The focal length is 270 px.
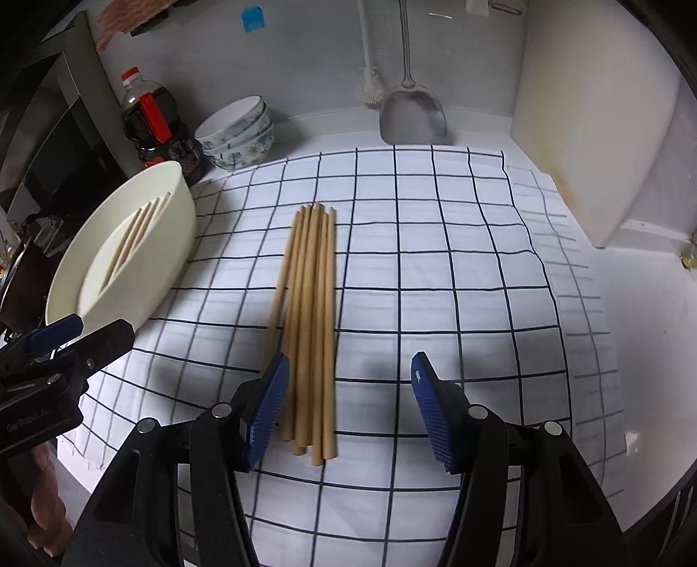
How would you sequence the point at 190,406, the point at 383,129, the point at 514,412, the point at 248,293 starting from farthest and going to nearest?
the point at 383,129
the point at 248,293
the point at 190,406
the point at 514,412

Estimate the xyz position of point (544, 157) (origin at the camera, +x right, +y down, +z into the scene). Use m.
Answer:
(0.280, -0.200, 0.270)

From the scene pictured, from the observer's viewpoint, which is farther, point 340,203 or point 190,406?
point 340,203

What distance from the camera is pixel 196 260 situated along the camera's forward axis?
0.902ft

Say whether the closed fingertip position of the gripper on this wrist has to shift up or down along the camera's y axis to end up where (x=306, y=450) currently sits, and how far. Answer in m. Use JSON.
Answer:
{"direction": "down", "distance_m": 0.069}

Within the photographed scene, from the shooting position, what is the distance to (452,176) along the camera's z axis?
27.8cm

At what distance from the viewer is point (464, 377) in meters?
0.18

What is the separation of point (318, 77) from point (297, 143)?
0.12 meters

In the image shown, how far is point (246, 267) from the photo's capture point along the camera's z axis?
257mm

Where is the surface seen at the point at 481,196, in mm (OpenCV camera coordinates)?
(151, -115, 266)

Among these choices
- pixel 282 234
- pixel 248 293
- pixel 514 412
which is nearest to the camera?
pixel 514 412

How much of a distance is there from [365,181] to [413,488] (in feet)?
1.00

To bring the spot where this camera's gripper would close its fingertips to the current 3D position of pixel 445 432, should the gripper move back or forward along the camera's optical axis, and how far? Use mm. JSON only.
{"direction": "back", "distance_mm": 58}

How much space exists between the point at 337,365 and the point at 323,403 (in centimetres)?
3.1

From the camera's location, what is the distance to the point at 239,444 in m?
0.07

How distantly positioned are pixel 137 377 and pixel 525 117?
62.2cm

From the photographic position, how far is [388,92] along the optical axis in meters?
0.28

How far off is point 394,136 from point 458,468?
0.36 metres

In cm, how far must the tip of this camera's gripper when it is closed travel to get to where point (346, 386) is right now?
6.2

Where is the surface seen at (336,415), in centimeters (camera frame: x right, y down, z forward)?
(-0.9, 8.2, 17.5)

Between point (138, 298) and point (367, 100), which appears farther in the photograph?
point (367, 100)

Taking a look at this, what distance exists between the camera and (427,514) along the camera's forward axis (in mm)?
127

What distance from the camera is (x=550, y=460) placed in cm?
4.8

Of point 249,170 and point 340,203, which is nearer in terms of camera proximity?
point 340,203

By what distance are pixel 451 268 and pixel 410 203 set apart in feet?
0.31

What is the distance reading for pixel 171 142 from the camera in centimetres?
30.4

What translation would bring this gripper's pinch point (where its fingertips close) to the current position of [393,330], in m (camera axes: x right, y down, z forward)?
(0.032, -0.011, 0.074)
